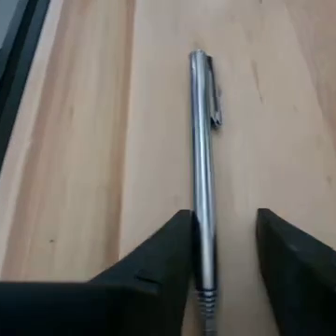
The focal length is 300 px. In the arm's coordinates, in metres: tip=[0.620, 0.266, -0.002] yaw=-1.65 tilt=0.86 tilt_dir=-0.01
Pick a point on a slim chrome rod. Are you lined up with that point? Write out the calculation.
Slim chrome rod: pixel (202, 150)
Going straight down, the gripper lands at: (225, 220)
Error right in the picture ≈ -0.007 m
Error up in the picture ≈ 0.017 m
Picture right, in the arm's axes = (cos(yaw), sin(yaw)) = (cos(-1.65), sin(-1.65)) = (-0.079, -0.997)
Picture up, in the arm's axes = (-sin(yaw), cos(yaw)) = (0.997, -0.079)
Move = error right × picture right + error up × picture up = -0.007 × (-0.079, -0.997) + 0.017 × (0.997, -0.079) = (0.018, 0.006) m
Target = tip + move = (0.620, 0.266) + (0.018, 0.006) = (0.638, 0.272) m
Distance to move = √(0.018² + 0.006²) = 0.019 m
Lined up (within 0.02 m)? 0.019 < 0.02, so yes
